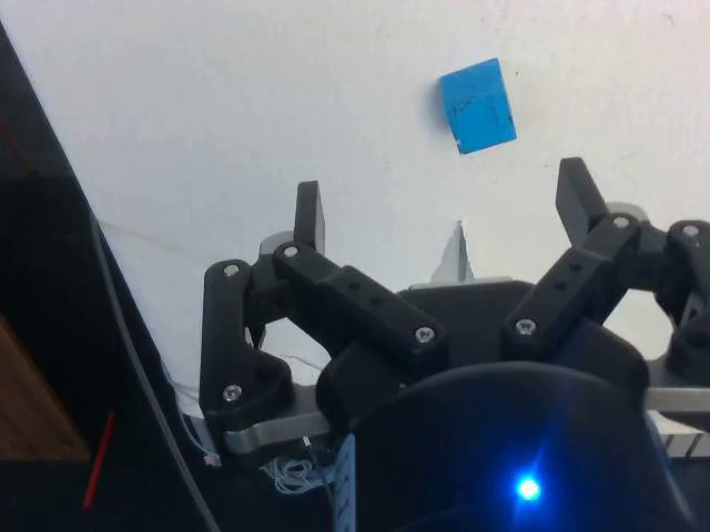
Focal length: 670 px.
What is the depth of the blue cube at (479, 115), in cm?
54.7
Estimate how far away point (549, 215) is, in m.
0.685
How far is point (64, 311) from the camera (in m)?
1.404
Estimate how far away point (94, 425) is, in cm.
124.0
